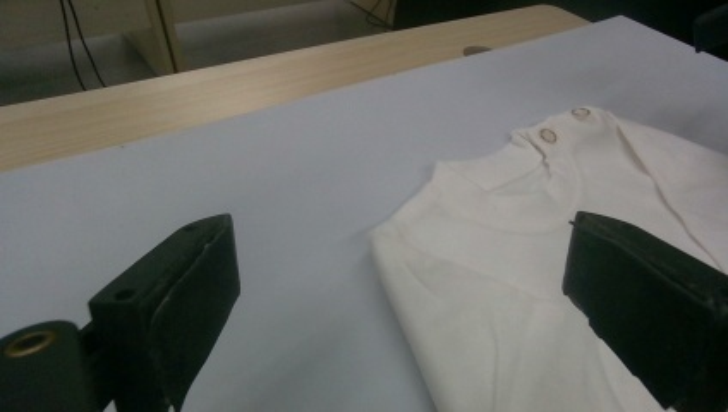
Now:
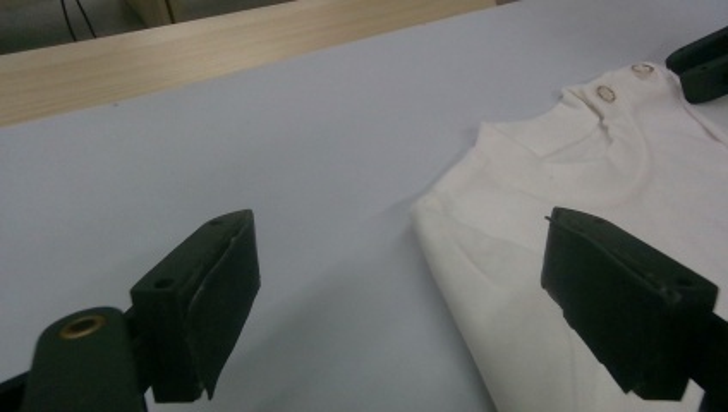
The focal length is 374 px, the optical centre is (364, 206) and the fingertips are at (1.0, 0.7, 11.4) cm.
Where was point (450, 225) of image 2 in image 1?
[402, 248]
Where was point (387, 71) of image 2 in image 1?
[359, 116]
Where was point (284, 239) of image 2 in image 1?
[258, 262]
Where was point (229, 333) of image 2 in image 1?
[201, 344]
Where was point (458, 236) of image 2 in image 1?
[408, 258]
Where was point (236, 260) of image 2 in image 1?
[210, 266]
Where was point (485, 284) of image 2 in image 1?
[428, 297]
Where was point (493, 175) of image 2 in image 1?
[444, 206]
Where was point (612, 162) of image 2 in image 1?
[549, 194]
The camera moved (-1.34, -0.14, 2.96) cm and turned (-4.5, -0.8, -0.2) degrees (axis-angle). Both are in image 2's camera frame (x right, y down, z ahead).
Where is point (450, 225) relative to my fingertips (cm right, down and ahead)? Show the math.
In image 1: (402, 248)
Lens distortion: small
With the camera's turn undone = (402, 248) rotated by (4.5, 0.8, 0.2) degrees = (407, 219)
Disparity in x = 407 - 450 = -43 px
Pixels from centre = 407 - 364 = 43 px
Depth = (focal length * move right - pixels from centre * move ahead) / disparity = (374 * (-1.34) - 43 * 2.96) / (-43) = (-501.16 - 127.28) / (-43) = -628.44 / (-43) = 14.6 cm
Right of the camera = (x - centre x) * depth / focal length = (450 - 364) * 14.6 / 374 = 3.4 cm
Down from the camera = (y - centre y) * depth / focal length = (225 - 206) * 14.6 / 374 = 0.7 cm
Offset = (right, down, depth) - fingertips = (3.4, 0.7, 14.6) - (1.0, 0.7, 11.4) = (2.4, 0.0, 3.2) cm
Would closing now pinch that exact spot? no
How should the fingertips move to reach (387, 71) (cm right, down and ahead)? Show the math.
In image 1: (359, 116)
Lens distortion: small
With the camera's turn undone = (359, 116) rotated by (4.5, 0.8, 0.2) degrees = (365, 84)
Disparity in x = 365 - 387 = -22 px
Pixels from centre = 365 - 364 = 1 px
Depth = (focal length * move right - pixels from centre * move ahead) / disparity = (374 * (-1.34) - 1 * 2.96) / (-22) = (-501.16 - 2.96) / (-22) = -504.12 / (-22) = 22.9 cm
Right of the camera = (x - centre x) * depth / focal length = (387 - 364) * 22.9 / 374 = 1.4 cm
Down from the camera = (y - centre y) * depth / focal length = (71 - 206) * 22.9 / 374 = -8.3 cm
Offset = (right, down, depth) - fingertips = (1.4, -8.3, 22.9) - (1.0, 0.7, 11.4) = (0.4, -9.0, 11.5) cm
Would closing now pinch that exact spot? no
